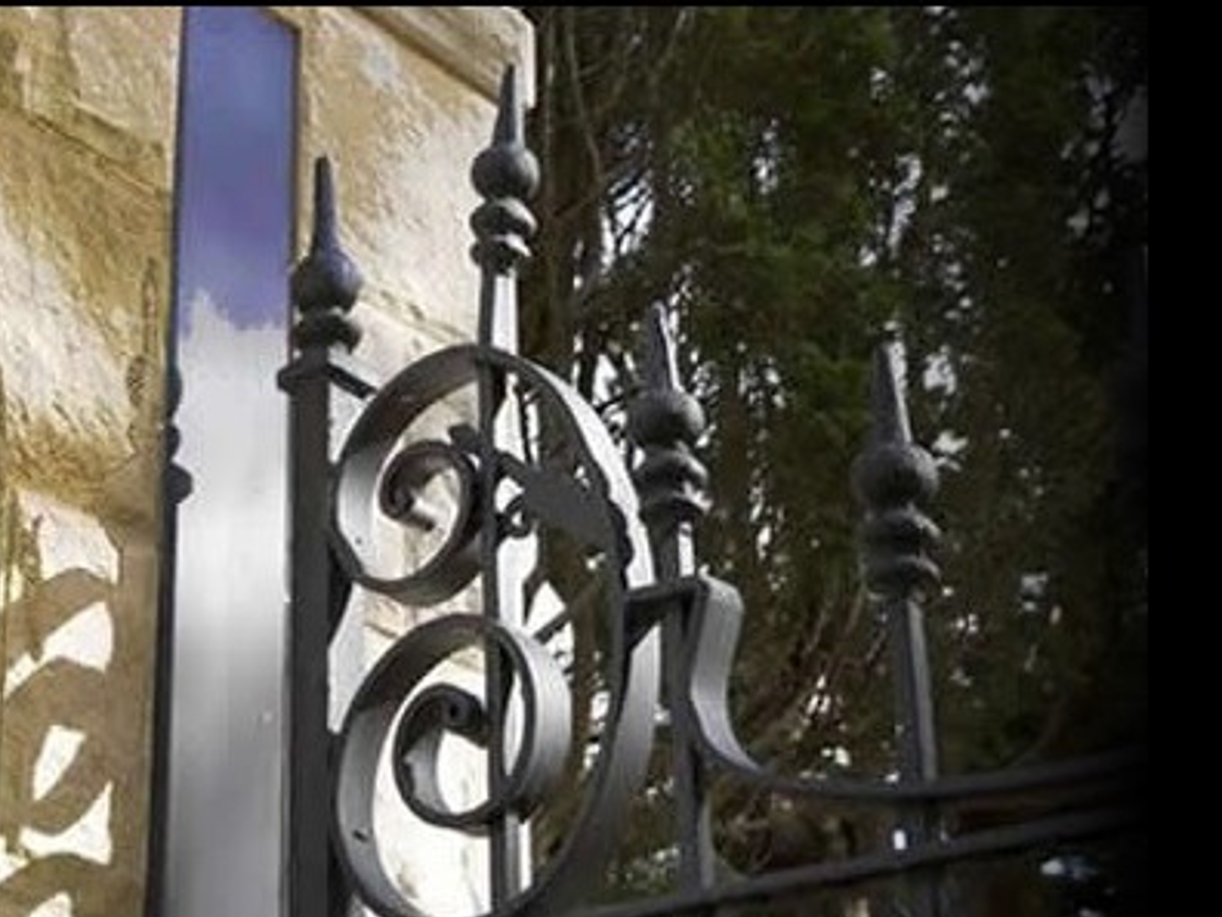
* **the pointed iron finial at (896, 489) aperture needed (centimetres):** 7
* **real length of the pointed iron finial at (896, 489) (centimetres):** 22
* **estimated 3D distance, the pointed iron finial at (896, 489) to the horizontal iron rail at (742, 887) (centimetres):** 38
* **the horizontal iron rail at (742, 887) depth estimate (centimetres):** 288
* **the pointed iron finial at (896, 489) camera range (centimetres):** 298
